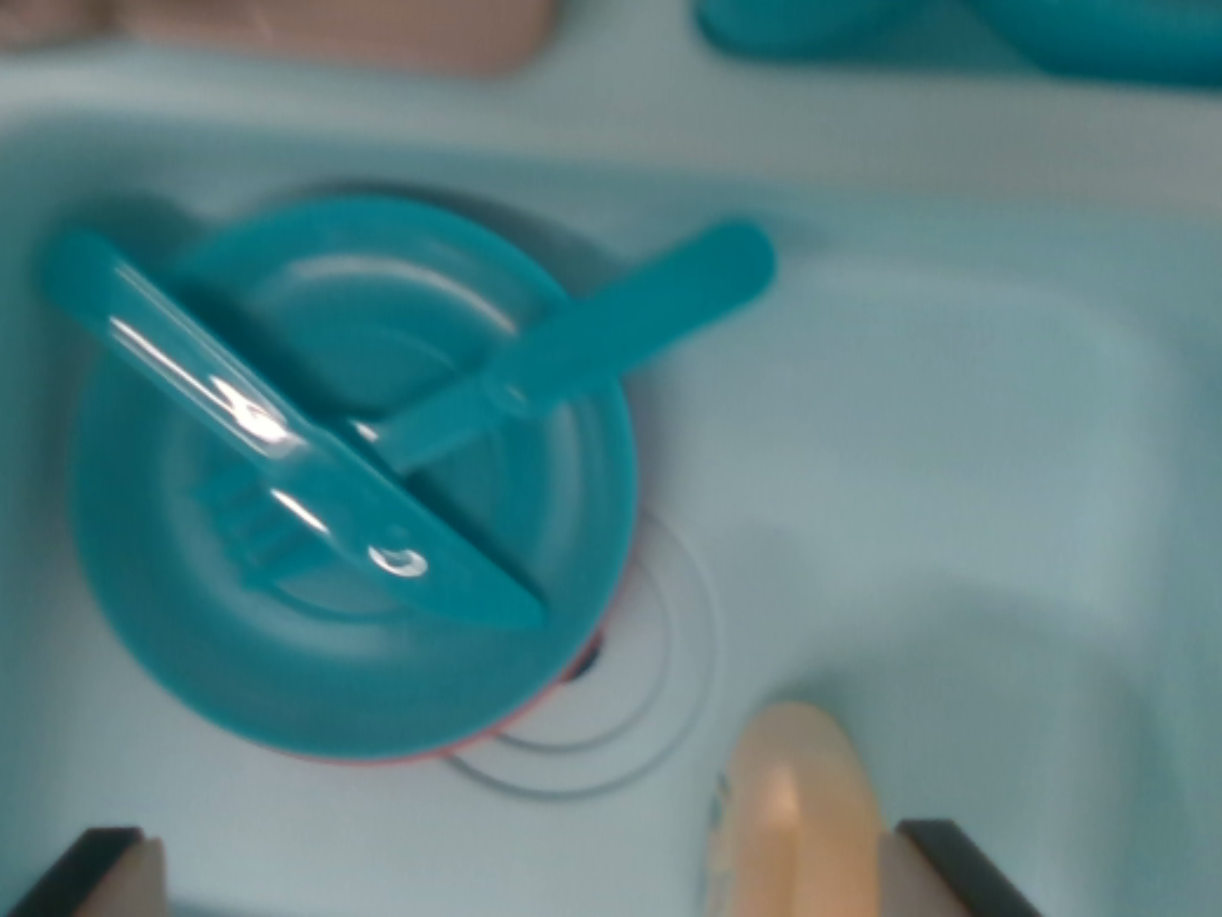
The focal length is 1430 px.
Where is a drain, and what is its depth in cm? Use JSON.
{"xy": [605, 727], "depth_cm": 26.3}
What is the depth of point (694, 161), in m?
0.19
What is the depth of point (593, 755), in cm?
26.4
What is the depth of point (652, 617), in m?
0.26
